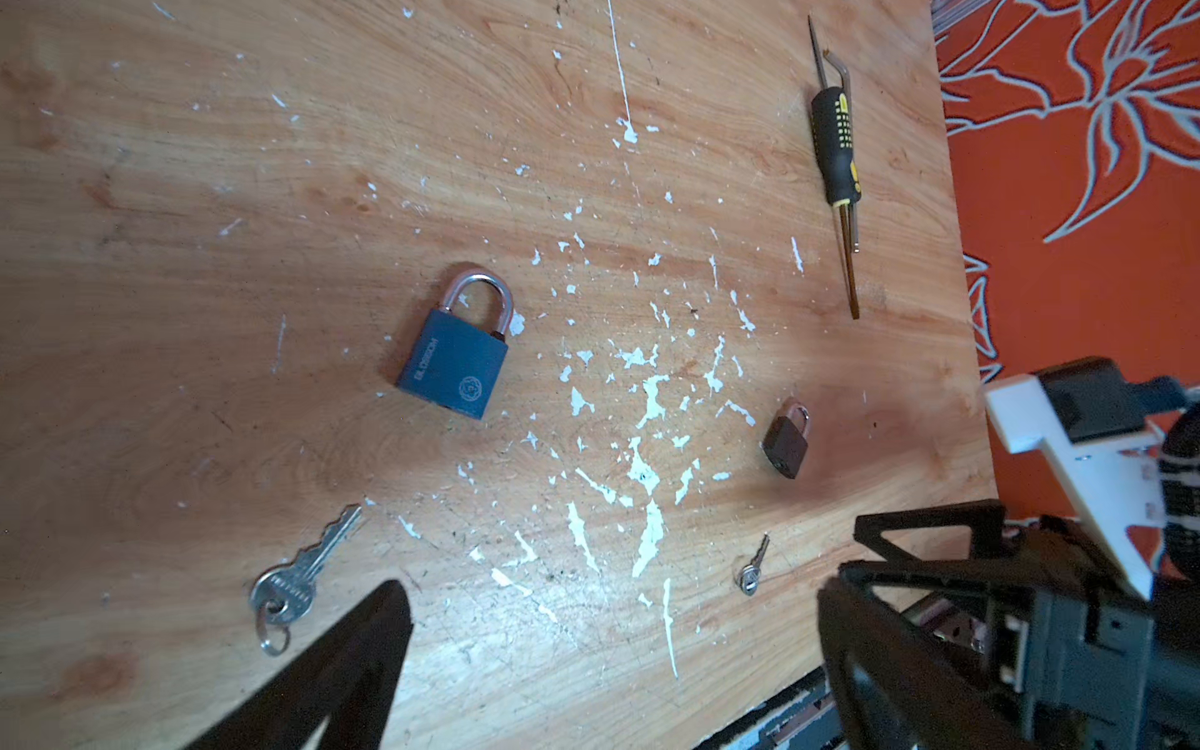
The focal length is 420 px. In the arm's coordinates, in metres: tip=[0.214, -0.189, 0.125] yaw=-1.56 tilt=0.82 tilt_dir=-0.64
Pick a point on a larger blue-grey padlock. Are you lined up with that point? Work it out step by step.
Larger blue-grey padlock: at (452, 370)
Spot straight below the gripper: (466, 518)
Gap right in the image ≈ -0.013 m
Gap up in the image ≈ 0.060 m
Image right, in the arm's axes = (cos(yaw), sin(yaw)) = (cos(-1.56), sin(-1.56)) = (0.011, -1.000)
Image up, in the arm's axes = (-sin(yaw), cos(yaw)) = (1.000, 0.011)
Move = gap right × image right + gap up × image up = -0.013 × (0.011, -1.000) + 0.060 × (1.000, 0.011) = (0.060, 0.014) m
Goal = tip + move = (0.214, -0.189) + (0.060, 0.014) = (0.274, -0.175) m
Length of the move = √(0.060² + 0.014²) = 0.062 m
Lined up (within 0.02 m)? 0.062 ≥ 0.02, so no
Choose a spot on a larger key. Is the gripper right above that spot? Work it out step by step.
Larger key: at (285, 587)
Spot straight below the gripper: (466, 518)
Gap right in the image ≈ -0.064 m
Gap up in the image ≈ -0.016 m
Image right, in the arm's axes = (cos(yaw), sin(yaw)) = (cos(-1.56), sin(-1.56)) = (0.011, -1.000)
Image up, in the arm's axes = (-sin(yaw), cos(yaw)) = (1.000, 0.011)
Move = gap right × image right + gap up × image up = -0.064 × (0.011, -1.000) + (-0.016) × (1.000, 0.011) = (-0.017, 0.064) m
Goal = tip + move = (0.214, -0.189) + (-0.017, 0.064) = (0.197, -0.125) m
Length of the move = √((-0.017)² + 0.064²) = 0.066 m
Lined up (within 0.02 m)? 0.066 ≥ 0.02, so no
